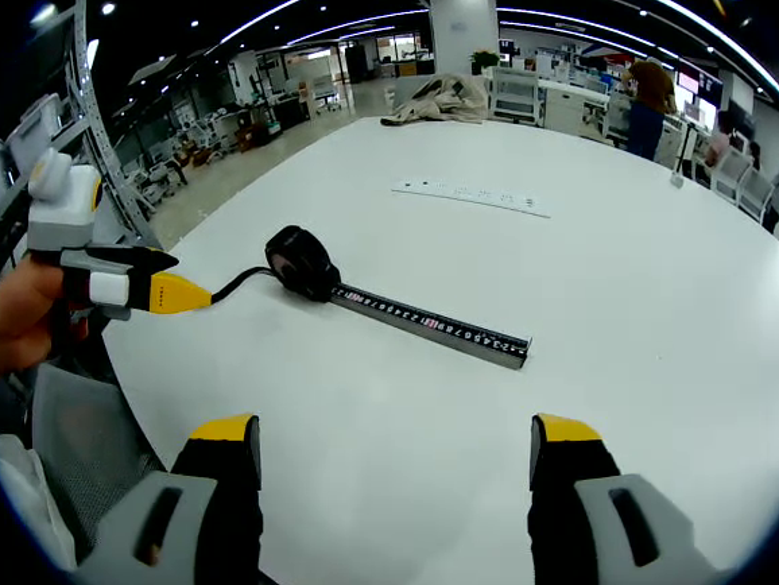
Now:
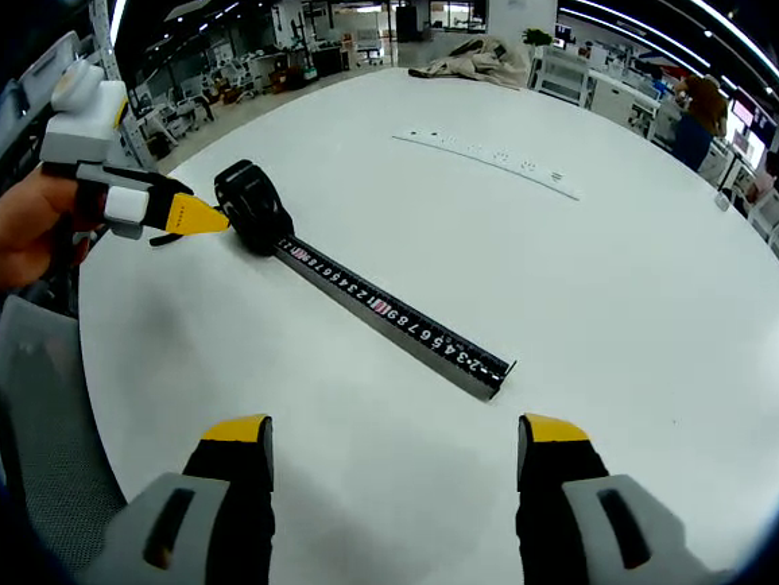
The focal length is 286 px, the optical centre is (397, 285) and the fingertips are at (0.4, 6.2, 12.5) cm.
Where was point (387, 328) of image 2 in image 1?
[440, 336]
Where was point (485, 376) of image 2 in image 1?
[515, 352]
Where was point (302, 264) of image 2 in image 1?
[359, 304]
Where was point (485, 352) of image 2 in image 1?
[510, 337]
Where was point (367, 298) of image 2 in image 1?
[419, 319]
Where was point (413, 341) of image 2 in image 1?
[460, 341]
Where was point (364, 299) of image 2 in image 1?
[418, 321]
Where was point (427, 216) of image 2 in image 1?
[442, 253]
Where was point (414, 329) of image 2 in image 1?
[459, 333]
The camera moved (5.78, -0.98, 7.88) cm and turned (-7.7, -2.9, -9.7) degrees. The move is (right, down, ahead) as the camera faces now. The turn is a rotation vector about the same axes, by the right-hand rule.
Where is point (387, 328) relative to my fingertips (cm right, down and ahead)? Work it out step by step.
In image 1: (440, 336)
Lens distortion: small
With the camera's turn undone = (440, 336) rotated by (7.7, 2.9, 9.7) degrees = (448, 305)
Disparity in x = 448 − 387 = 61 px
Pixels from centre = 448 − 397 = 51 px
Depth = (focal length × move right − pixels from centre × move ahead) / disparity = (286 × 5.78 − 51 × 7.88) / 61 = (1653.08 − 401.88) / 61 = 1251.2 / 61 = 20.5 cm
Right of the camera = (x − centre x) × depth / focal length = (387 − 397) × 20.5 / 286 = -0.7 cm
Down from the camera = (y − centre y) × depth / focal length = (328 − 285) × 20.5 / 286 = 3.1 cm
Offset = (right, down, depth) − fingertips = (-0.7, 3.1, 20.5) − (0.4, 6.2, 12.5) = (-1.1, -3.1, 8.0) cm
Would the fingertips close on that exact spot? no
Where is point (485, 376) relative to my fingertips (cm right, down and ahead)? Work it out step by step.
In image 1: (515, 352)
Lens distortion: too large to triangulate
Depth ≈ 17.2 cm
Right of the camera ≈ 5.7 cm
Down from the camera ≈ 5.8 cm
Offset = (right, down, depth) − fingertips = (5.7, 5.8, 17.2) − (0.4, 6.2, 12.5) = (5.3, -0.4, 4.7) cm
Would the fingertips close on that exact spot? no
